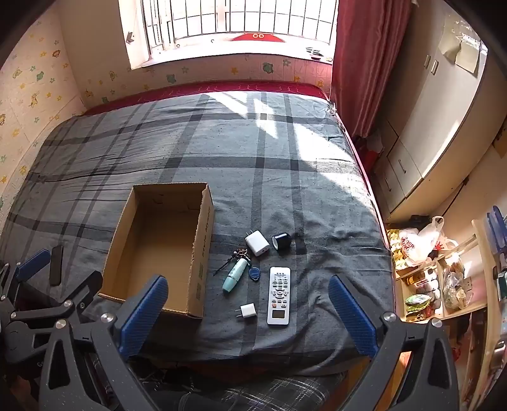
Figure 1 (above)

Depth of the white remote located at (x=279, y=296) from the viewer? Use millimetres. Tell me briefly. It's 411 mm away.
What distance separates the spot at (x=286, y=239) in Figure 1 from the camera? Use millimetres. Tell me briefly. It's about 472 mm away.
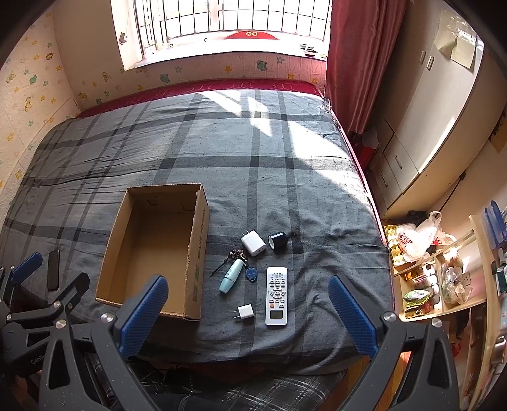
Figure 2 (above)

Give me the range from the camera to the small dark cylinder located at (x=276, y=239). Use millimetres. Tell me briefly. Roughly 465 mm from the viewpoint.
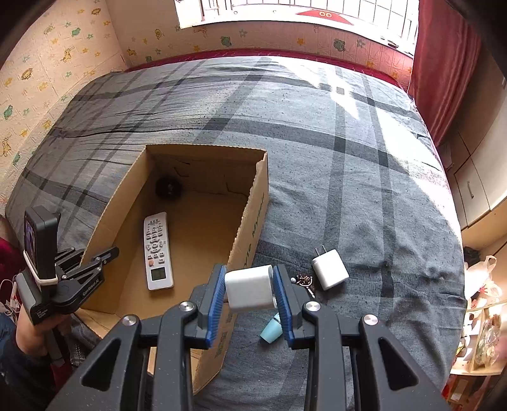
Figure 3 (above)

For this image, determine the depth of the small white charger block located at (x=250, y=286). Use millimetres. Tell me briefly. Looks like 109 mm.
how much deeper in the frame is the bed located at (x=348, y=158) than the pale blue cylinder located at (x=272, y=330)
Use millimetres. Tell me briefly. Just about 147 mm.
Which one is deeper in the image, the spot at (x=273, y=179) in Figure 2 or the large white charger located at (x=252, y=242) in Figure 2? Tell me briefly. The spot at (x=273, y=179) in Figure 2, by depth.
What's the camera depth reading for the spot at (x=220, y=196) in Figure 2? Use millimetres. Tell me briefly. Roughly 565 mm from the viewpoint.
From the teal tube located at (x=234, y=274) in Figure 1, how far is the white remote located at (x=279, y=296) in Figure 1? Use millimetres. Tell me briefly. About 112 mm.
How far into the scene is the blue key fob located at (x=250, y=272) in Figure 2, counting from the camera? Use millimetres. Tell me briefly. The camera is 449 mm from the blue key fob located at (x=250, y=272) in Figure 2.
